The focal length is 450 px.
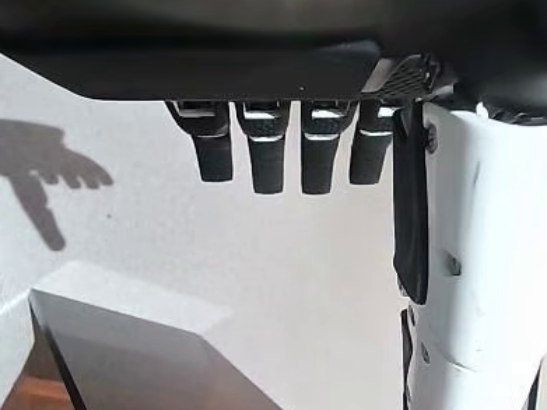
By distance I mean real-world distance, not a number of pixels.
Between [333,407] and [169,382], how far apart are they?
571 mm

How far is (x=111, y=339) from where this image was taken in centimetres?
53.4

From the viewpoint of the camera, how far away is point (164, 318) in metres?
0.722

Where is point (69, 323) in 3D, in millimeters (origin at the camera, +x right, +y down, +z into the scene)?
(-233, 136, 532)

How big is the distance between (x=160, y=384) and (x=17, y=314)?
0.266 m

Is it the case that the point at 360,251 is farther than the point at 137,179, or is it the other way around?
the point at 360,251

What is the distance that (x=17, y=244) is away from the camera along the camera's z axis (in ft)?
1.979

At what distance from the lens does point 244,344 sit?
2.648 ft

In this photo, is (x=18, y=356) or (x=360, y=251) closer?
(x=18, y=356)

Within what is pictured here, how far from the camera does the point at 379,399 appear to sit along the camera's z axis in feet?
3.344

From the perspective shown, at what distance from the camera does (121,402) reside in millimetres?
378

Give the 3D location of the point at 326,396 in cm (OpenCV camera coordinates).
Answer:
(10.8, 39.5, 92.3)

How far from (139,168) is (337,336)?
1.739 feet

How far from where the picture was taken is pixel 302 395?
0.886 meters

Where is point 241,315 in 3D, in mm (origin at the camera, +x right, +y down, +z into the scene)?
(-57, 196, 806)

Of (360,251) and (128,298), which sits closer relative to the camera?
(128,298)

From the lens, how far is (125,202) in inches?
26.99

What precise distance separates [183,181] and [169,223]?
0.232 ft

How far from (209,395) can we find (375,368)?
629 millimetres

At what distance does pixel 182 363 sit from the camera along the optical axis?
0.559 metres

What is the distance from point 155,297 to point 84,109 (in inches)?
11.47
